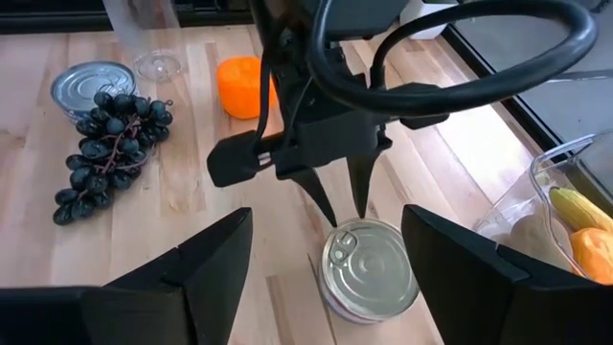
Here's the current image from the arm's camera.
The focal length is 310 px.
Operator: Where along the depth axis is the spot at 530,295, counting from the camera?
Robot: 55 millimeters
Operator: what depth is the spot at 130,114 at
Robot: 334 millimeters
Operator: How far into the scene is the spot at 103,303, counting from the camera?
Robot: 38 millimeters
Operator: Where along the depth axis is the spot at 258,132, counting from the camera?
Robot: 248 millimeters
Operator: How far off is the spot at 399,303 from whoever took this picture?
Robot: 240 millimeters
